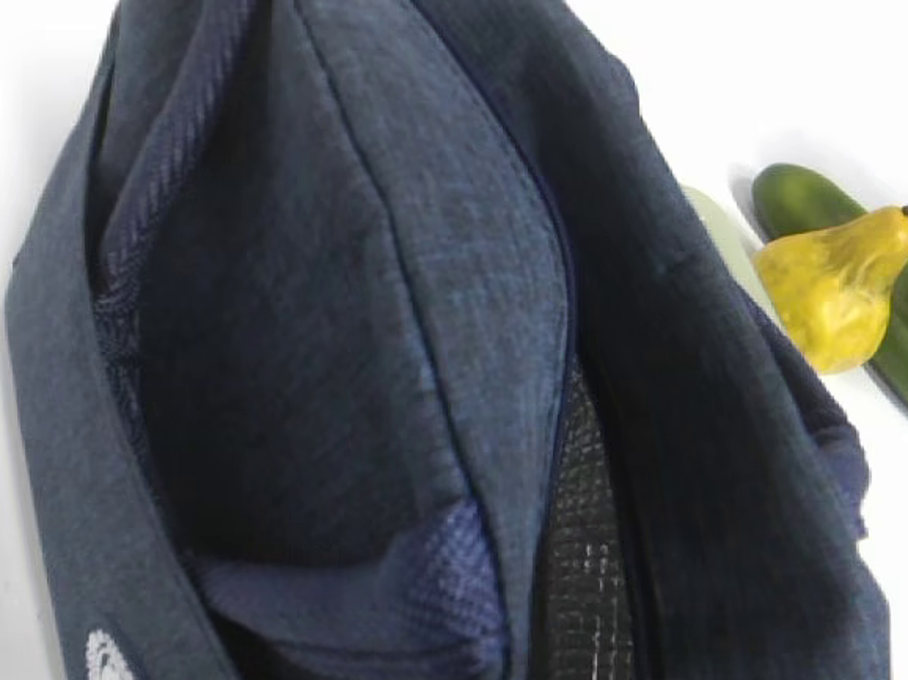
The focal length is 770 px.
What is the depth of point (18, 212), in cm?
30.5
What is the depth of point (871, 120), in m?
0.565
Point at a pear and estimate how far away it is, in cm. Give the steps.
Location: (830, 278)
Endpoints: (831, 228), (869, 359)
Apparent span = √((869 − 831)² + (359 − 228)²) = 136 px
Real span ≈ 6.8 cm
Depth = focal length × real span / apparent span = 770 × 6.8 / 136 = 38.5 cm
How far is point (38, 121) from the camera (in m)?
0.324
